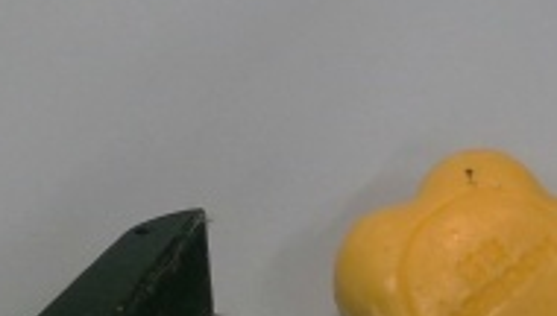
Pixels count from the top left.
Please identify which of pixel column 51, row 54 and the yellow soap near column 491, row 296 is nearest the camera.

the yellow soap near column 491, row 296

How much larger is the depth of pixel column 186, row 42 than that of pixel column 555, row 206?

7.6 cm

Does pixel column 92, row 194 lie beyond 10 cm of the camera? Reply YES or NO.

YES

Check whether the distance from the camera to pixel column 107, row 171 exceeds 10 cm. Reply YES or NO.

YES

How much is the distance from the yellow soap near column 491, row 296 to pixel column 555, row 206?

2.6 cm

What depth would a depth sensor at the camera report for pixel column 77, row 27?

20.8 cm

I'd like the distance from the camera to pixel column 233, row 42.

19.8 cm

